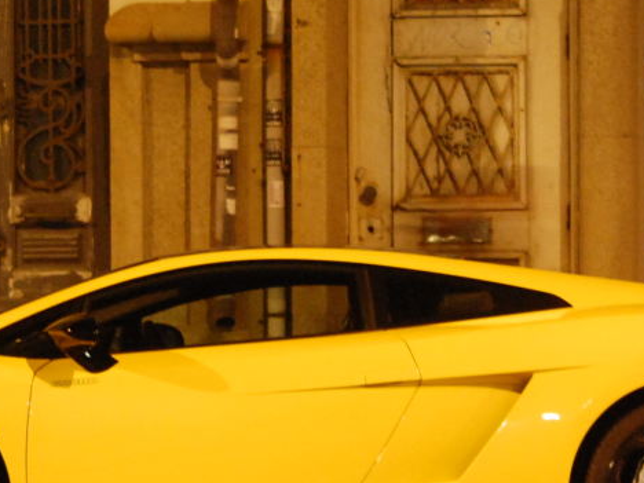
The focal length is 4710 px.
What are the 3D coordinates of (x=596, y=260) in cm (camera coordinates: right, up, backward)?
(169, -12, -2897)

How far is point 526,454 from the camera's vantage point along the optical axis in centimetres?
1605

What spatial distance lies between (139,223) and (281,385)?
13.1 m

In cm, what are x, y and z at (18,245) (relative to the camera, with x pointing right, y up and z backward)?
(-197, -3, -3049)

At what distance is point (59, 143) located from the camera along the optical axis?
30370 mm

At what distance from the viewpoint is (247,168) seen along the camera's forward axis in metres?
29.1

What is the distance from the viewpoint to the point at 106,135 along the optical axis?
30200 millimetres

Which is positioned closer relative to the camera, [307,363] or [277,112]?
[307,363]

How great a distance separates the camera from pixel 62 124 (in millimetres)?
30341

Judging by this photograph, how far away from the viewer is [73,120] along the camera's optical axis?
99.5 feet

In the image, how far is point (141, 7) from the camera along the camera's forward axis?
2909cm

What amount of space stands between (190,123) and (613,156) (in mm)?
2640

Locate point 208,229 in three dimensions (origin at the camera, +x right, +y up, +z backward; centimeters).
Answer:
(-71, 8, -2928)

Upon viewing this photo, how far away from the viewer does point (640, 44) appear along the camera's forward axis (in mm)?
29505

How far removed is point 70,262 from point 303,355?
14.0 metres

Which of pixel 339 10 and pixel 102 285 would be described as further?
pixel 339 10

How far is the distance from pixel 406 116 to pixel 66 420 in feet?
44.0

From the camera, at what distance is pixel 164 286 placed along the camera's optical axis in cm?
1706

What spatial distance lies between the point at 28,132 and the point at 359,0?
240 centimetres

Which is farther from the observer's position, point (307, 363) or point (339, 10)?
point (339, 10)

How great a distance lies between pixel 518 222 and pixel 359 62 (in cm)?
142
